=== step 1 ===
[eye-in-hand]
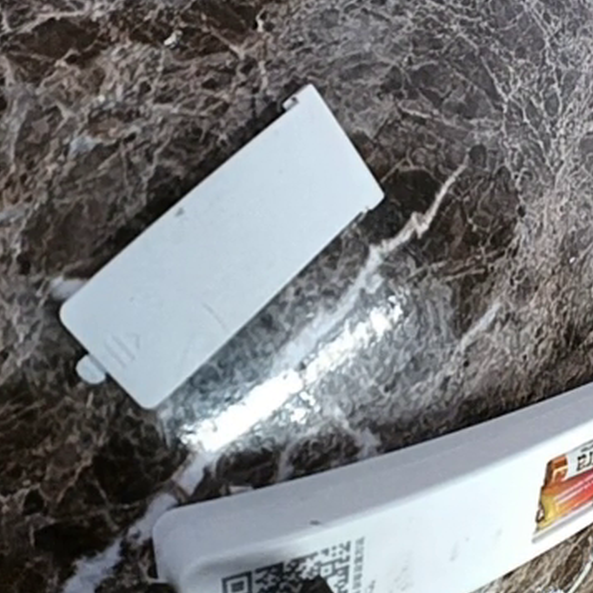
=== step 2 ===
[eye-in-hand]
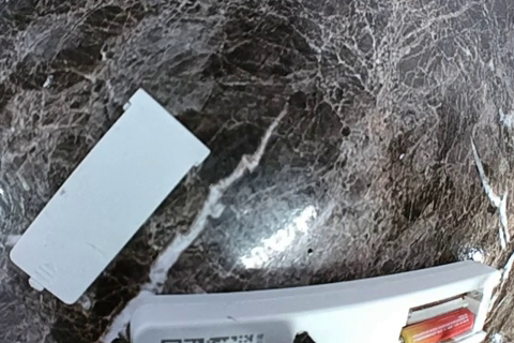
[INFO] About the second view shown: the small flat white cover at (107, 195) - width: 2.4 cm
